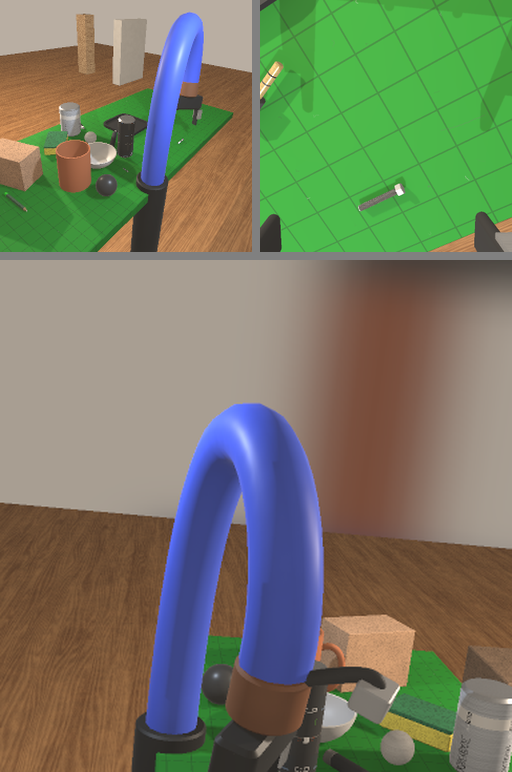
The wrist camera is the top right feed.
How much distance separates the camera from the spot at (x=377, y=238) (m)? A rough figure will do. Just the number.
0.25
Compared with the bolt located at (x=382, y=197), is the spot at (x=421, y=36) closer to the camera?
Yes
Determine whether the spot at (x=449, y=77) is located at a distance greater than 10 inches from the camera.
No
